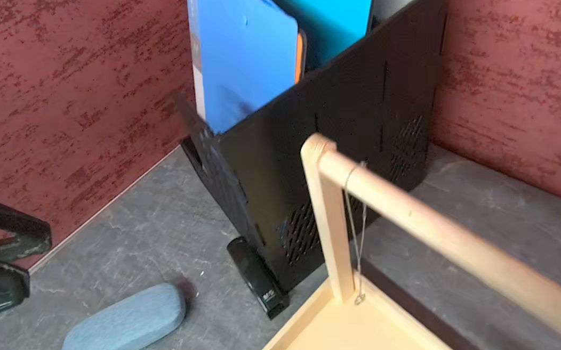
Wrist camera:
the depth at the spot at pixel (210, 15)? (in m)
roughly 0.384 m
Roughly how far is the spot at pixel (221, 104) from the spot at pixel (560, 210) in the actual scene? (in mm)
roughly 443 mm
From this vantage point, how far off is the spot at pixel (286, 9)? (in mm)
roughly 383 mm
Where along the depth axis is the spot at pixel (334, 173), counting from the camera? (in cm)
roughly 24.9 cm
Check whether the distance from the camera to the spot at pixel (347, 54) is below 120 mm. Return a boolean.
false
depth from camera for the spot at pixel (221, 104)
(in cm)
roughly 43.1 cm
